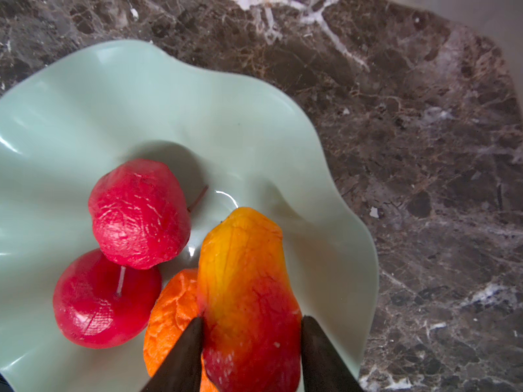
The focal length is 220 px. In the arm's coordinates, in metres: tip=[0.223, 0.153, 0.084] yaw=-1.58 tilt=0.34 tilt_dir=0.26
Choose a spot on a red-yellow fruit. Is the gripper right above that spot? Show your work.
Red-yellow fruit: pixel (241, 265)
Going straight down, the gripper lands at: (251, 326)
Error right in the image ≈ -0.003 m
Error up in the image ≈ 0.029 m
Image right, in the arm's axes = (cos(yaw), sin(yaw)) = (cos(-1.58), sin(-1.58)) = (-0.009, -1.000)
Image up, in the arm's axes = (-sin(yaw), cos(yaw)) = (1.000, -0.009)
Move = error right × image right + error up × image up = -0.003 × (-0.009, -1.000) + 0.029 × (1.000, -0.009) = (0.029, 0.003) m
Goal = tip + move = (0.223, 0.153) + (0.029, 0.003) = (0.252, 0.156) m
Length of the move = √(0.029² + 0.003²) = 0.029 m
Lined up (within 0.02 m)? 0.029 ≥ 0.02, so no
